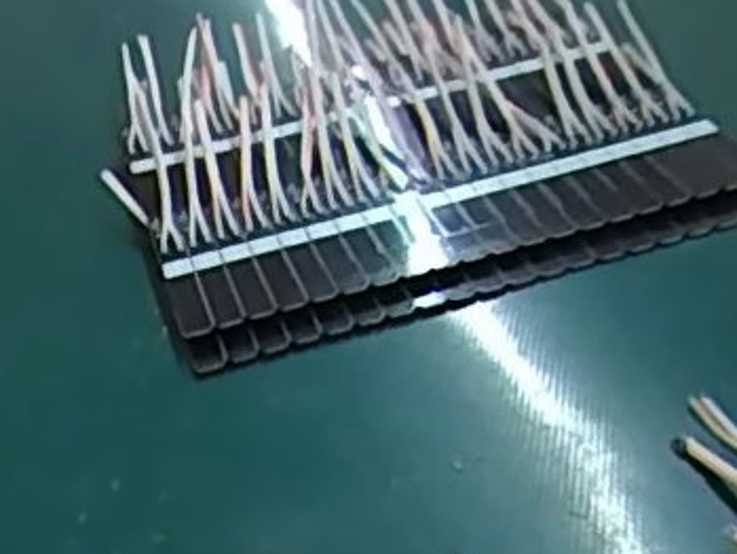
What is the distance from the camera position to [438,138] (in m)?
0.397

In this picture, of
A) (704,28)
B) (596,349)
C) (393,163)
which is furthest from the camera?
(704,28)

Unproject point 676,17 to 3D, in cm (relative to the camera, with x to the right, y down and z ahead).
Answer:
(21.0, -17.7, 81.7)

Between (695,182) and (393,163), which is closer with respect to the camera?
(695,182)

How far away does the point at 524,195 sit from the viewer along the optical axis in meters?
0.365

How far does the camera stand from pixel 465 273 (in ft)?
1.096

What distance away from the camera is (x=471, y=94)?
1.355 ft

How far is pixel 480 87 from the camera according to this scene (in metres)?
0.414

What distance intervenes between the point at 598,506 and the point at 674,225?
9.9cm

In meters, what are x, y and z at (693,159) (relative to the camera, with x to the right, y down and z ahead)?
(0.099, -0.036, 0.364)

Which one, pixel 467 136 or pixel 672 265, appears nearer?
pixel 672 265

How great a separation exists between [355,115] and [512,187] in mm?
73

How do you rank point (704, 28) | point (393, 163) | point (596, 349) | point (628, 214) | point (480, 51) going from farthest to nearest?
point (704, 28), point (480, 51), point (393, 163), point (628, 214), point (596, 349)

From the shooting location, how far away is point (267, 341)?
323mm

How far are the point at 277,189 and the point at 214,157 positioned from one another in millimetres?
36

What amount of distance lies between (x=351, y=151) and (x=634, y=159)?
91mm

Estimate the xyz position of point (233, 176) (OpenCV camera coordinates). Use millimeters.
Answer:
(-45, -33, 389)

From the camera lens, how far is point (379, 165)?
0.386m

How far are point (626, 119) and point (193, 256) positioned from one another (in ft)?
0.475

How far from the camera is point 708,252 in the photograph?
13.12 inches

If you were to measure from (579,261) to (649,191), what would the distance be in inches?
1.47

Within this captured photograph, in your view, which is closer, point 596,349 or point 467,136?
point 596,349

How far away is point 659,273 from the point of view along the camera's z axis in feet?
1.080
